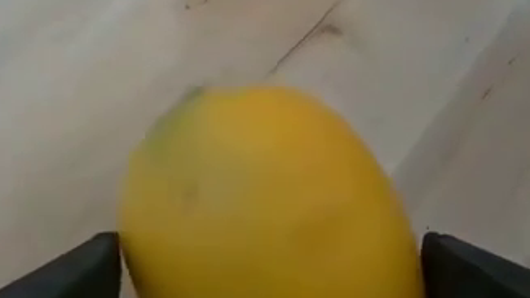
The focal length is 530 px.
how far to the lemon at x=269, y=256 from the fingertips
Give it in metres. Return JSON.
=> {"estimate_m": 0.021}
